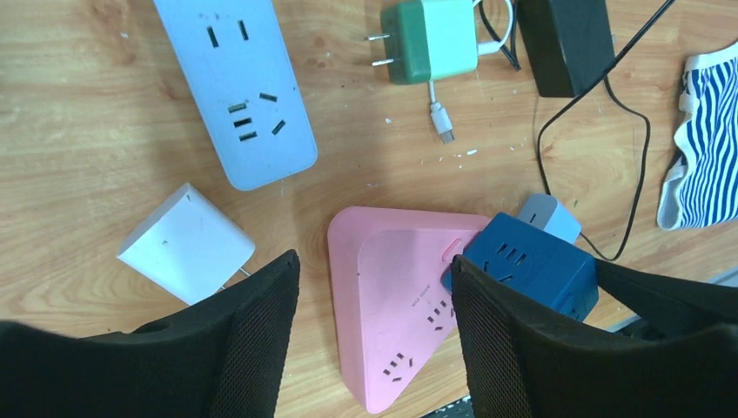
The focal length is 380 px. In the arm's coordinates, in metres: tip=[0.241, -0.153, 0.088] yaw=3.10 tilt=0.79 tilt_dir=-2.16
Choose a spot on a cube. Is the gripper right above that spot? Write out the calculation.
Cube: at (531, 266)
Spot straight below the gripper: (328, 228)
Error right in the image: about 0.096 m
Error up in the image: about -0.020 m
Image right, in the arm's axes = (cos(yaw), sin(yaw)) = (cos(3.10), sin(3.10)) = (-0.999, 0.042)
Image up, in the arm's axes = (-sin(yaw), cos(yaw)) = (-0.042, -0.999)
Move = error right * image right + error up * image up = 0.096 * (-0.999, 0.042) + (-0.020) * (-0.042, -0.999) = (-0.095, 0.024) m
New position = tip + move = (0.241, -0.153) + (-0.095, 0.024) = (0.146, -0.129) m
Length of the move = sqrt((-0.095)^2 + 0.024^2) = 0.098 m
Lined up (within 0.02 m)? 0.098 >= 0.02, so no
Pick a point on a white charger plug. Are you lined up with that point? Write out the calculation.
White charger plug: at (185, 242)
Spot straight below the gripper: (328, 228)
Error right in the image: about -0.067 m
Error up in the image: about 0.000 m
Image right, in the arm's axes = (cos(yaw), sin(yaw)) = (cos(3.10), sin(3.10)) = (-0.999, 0.042)
Image up, in the arm's axes = (-sin(yaw), cos(yaw)) = (-0.042, -0.999)
Move = error right * image right + error up * image up = -0.067 * (-0.999, 0.042) + 0.000 * (-0.042, -0.999) = (0.067, -0.003) m
New position = tip + move = (0.241, -0.153) + (0.067, -0.003) = (0.308, -0.156) m
Length of the move = sqrt(0.067^2 + (-0.003)^2) = 0.067 m
Lined up (within 0.02 m)? 0.067 >= 0.02, so no
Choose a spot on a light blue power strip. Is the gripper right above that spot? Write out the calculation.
Light blue power strip: at (244, 87)
Spot straight below the gripper: (328, 228)
Error right in the image: about -0.039 m
Error up in the image: about 0.067 m
Image right, in the arm's axes = (cos(yaw), sin(yaw)) = (cos(3.10), sin(3.10)) = (-0.999, 0.042)
Image up, in the arm's axes = (-sin(yaw), cos(yaw)) = (-0.042, -0.999)
Move = error right * image right + error up * image up = -0.039 * (-0.999, 0.042) + 0.067 * (-0.042, -0.999) = (0.036, -0.069) m
New position = tip + move = (0.241, -0.153) + (0.036, -0.069) = (0.277, -0.222) m
Length of the move = sqrt(0.036^2 + (-0.069)^2) = 0.078 m
Lined up (within 0.02 m)? 0.078 >= 0.02, so no
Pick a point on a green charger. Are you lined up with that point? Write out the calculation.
Green charger: at (431, 39)
Spot straight below the gripper: (328, 228)
Error right in the image: about 0.055 m
Error up in the image: about 0.096 m
Image right, in the arm's axes = (cos(yaw), sin(yaw)) = (cos(3.10), sin(3.10)) = (-0.999, 0.042)
Image up, in the arm's axes = (-sin(yaw), cos(yaw)) = (-0.042, -0.999)
Move = error right * image right + error up * image up = 0.055 * (-0.999, 0.042) + 0.096 * (-0.042, -0.999) = (-0.059, -0.094) m
New position = tip + move = (0.241, -0.153) + (-0.059, -0.094) = (0.182, -0.247) m
Length of the move = sqrt((-0.059)^2 + (-0.094)^2) = 0.111 m
Lined up (within 0.02 m)? 0.111 >= 0.02, so no
